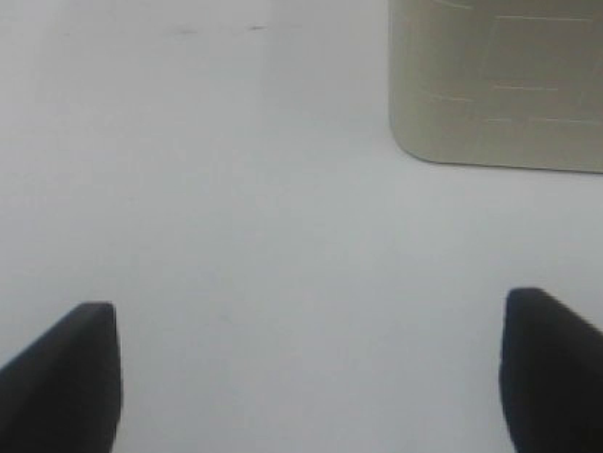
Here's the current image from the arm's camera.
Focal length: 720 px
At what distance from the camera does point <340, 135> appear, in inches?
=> 18.8 inches
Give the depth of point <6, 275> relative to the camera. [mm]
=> 417 millimeters
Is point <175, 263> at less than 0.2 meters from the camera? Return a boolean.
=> false
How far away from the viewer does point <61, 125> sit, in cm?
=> 48.2 centimeters
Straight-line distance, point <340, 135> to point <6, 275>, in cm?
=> 22.0 centimeters
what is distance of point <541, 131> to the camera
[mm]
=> 423 millimeters
